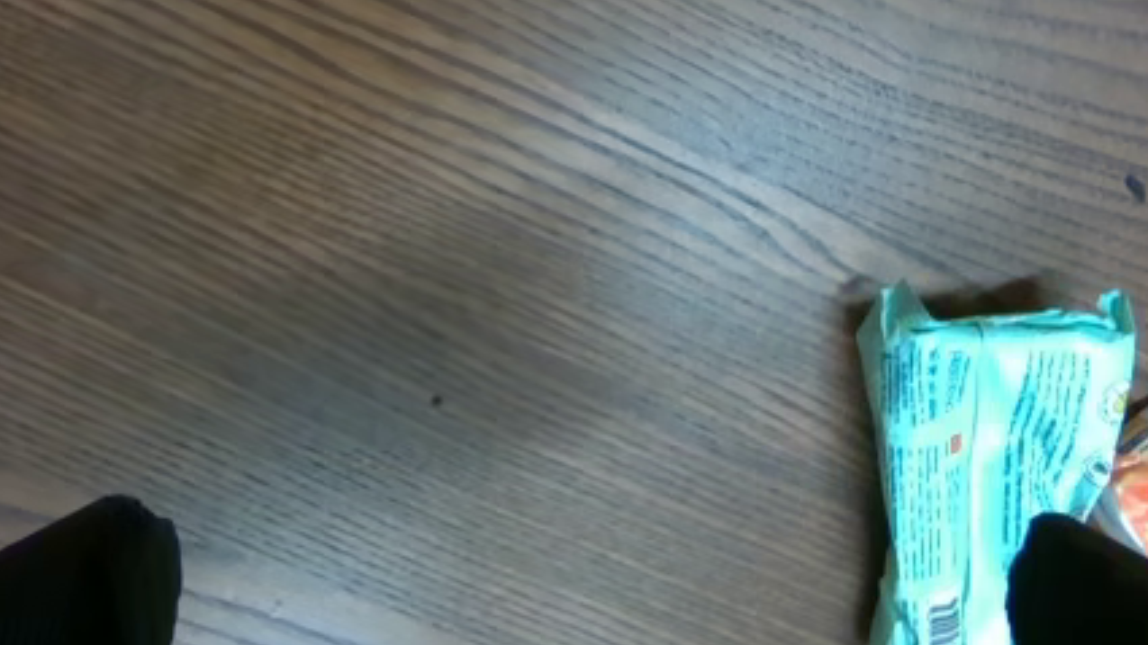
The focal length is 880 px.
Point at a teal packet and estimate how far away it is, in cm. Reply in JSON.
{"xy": [1000, 389], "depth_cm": 23.3}
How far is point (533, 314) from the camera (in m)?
0.255
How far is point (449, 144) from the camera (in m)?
0.247
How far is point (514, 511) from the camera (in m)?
0.261
